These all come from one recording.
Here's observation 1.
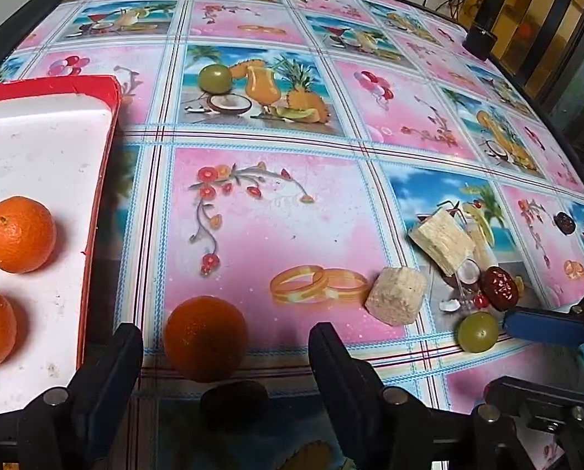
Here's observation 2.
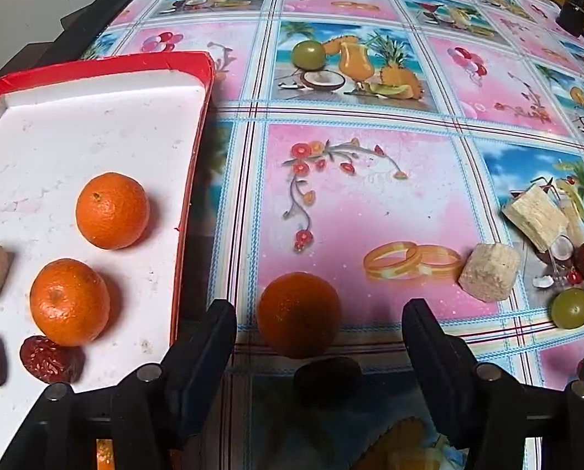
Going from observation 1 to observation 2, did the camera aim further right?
No
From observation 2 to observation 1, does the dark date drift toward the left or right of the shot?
Left
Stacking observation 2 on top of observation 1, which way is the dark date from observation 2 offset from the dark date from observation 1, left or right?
Right
